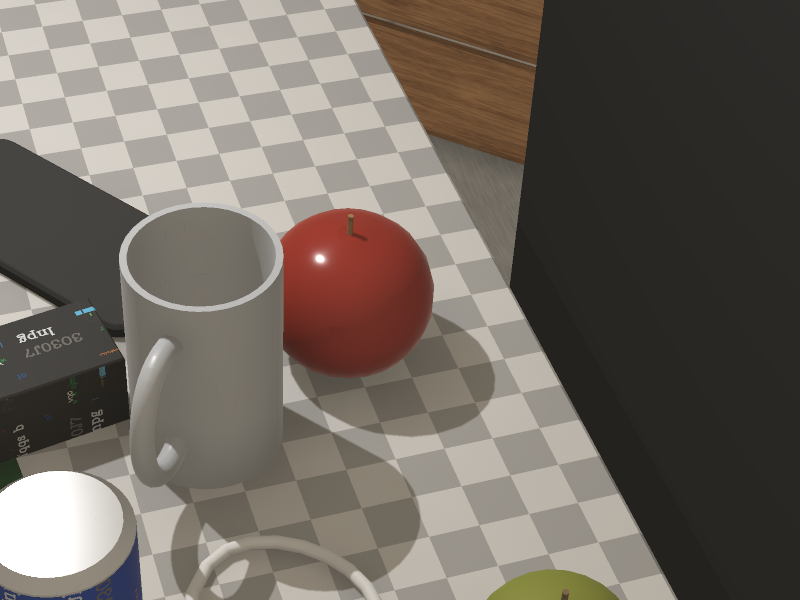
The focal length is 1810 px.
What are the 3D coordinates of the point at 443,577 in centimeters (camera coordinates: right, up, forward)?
(1.8, -11.5, 75.0)

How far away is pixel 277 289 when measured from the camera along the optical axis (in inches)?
28.68

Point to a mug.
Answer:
[203,345]

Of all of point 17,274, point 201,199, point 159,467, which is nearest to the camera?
point 159,467

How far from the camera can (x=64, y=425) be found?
2.582ft

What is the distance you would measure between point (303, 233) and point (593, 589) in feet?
0.717

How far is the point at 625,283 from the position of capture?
3.980 feet

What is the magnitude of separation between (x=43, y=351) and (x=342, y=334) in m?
0.129

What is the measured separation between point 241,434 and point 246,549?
0.158 ft

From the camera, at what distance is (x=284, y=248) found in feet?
2.632

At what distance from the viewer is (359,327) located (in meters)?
0.785

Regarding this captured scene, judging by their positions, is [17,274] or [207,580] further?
[17,274]

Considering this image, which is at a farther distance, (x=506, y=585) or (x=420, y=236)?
(x=420, y=236)

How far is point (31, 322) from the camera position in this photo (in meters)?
0.792

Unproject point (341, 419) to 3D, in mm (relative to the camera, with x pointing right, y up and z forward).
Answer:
(-26, -54, 812)

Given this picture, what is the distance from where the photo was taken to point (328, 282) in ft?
2.568

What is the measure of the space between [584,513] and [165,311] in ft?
0.671

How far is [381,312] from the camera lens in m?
0.786
